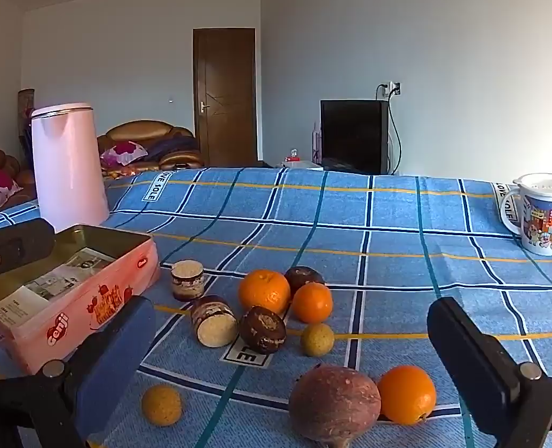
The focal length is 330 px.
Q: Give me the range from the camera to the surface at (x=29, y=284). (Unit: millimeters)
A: It's 312 millimeters away.
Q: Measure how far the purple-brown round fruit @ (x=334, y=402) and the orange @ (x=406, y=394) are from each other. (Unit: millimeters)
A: It's about 50 millimeters.
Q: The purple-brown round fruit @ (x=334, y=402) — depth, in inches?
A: Approximately 5.6 inches.
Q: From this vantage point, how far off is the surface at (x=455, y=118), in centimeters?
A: That's 130.5 centimeters.
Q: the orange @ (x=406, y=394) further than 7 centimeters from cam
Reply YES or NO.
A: YES.
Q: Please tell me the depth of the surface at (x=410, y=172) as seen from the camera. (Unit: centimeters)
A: Estimated at 168.9 centimeters.
